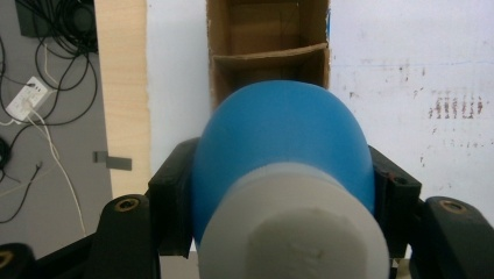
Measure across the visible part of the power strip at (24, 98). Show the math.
True span ≈ 10.5 cm
Edge pixels: (18, 93), (36, 108)
Span in the image = √((36 − 18)² + (108 − 93)²) = 23 px
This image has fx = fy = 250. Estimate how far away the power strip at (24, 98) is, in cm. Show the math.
Depth = focal length × true span ÷ span in the image = 250 × 10.5 ÷ 23 = 114.1 cm
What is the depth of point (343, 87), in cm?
36.4
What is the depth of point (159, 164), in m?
0.417
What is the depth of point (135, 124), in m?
0.421
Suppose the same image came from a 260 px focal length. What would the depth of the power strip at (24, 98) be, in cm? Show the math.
Depth = focal length × true span ÷ span in the image = 260 × 10.5 ÷ 23 = 118.7 cm
